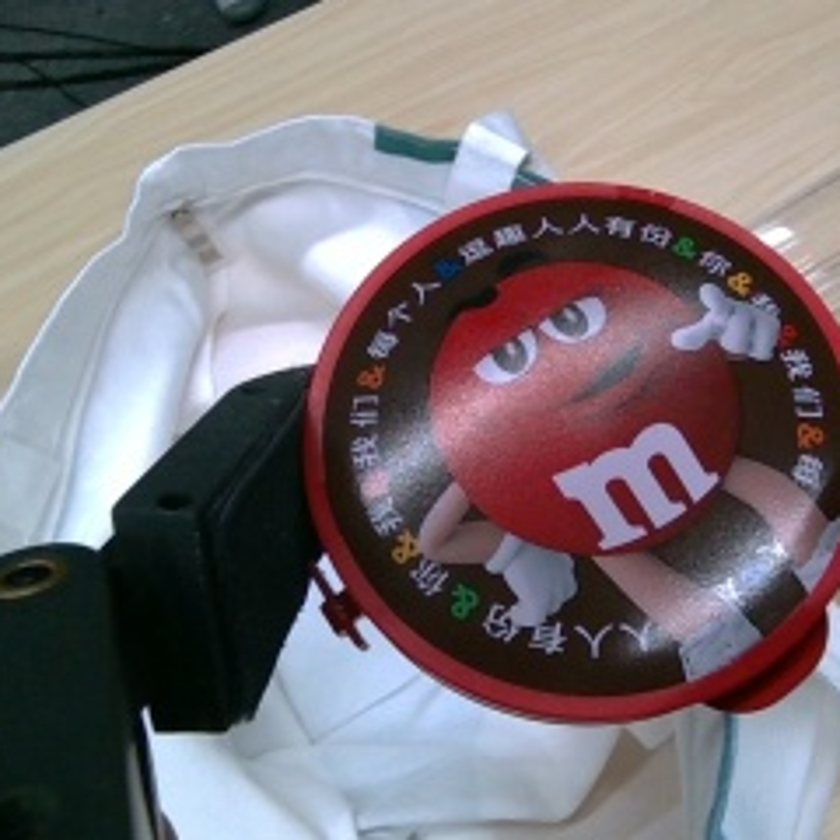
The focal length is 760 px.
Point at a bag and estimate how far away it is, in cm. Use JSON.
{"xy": [372, 757], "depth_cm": 26.6}
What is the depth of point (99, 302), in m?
0.26
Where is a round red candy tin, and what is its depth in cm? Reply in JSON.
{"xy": [593, 432], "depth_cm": 8.9}
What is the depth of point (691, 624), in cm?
8.2
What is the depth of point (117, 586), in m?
0.07
